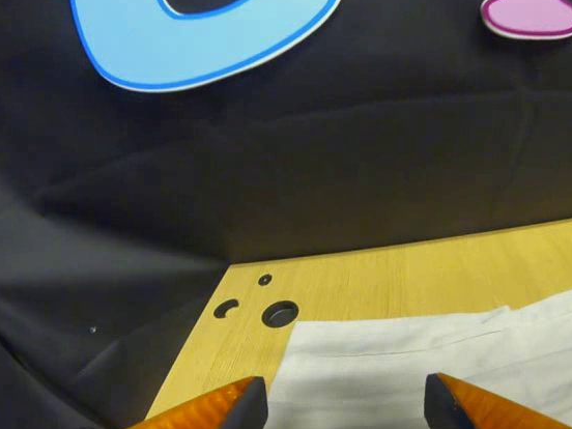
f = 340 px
[INFO] foreground pick, the point at (352, 399) vs the point at (226, 416): The point at (226, 416)
[INFO] depth excess of the point at (143, 270) over the point at (103, 176): 0.121 meters
[INFO] depth to the point at (223, 320): 0.467 meters
[INFO] camera depth of the point at (508, 198): 0.371 meters
[INFO] sensor-to-point at (283, 193) distance: 0.427 meters
[INFO] the point at (103, 176)–the point at (283, 193) distance: 0.266 meters
